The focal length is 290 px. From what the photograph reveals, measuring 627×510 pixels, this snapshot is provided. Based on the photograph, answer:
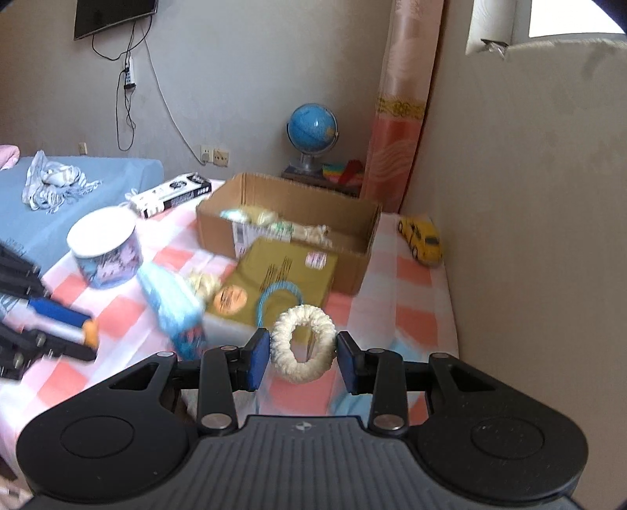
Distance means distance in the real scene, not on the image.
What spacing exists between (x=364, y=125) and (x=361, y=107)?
0.09m

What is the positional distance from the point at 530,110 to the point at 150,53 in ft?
5.51

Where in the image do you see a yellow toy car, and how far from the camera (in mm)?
(421,239), 427 mm

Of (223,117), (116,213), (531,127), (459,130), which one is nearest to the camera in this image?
(531,127)

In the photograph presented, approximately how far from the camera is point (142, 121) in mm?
1330

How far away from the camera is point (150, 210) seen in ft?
1.49

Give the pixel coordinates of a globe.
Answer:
[312, 130]

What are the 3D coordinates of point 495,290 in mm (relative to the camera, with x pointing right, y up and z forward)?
(204, -24, 262)

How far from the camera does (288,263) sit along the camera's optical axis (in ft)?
0.97

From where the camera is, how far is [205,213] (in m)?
0.35

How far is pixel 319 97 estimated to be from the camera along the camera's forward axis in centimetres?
113.7

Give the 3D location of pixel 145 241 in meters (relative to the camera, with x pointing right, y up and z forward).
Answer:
(-0.245, 0.042, 0.407)

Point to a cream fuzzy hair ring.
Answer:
(301, 343)

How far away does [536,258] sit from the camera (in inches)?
7.76

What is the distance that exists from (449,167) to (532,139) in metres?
0.29

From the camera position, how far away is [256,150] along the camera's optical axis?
4.422 ft

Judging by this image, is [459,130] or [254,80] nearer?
[459,130]

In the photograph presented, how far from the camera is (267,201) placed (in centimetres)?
46.4

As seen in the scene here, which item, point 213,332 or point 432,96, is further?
point 432,96

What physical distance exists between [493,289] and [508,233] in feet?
0.21
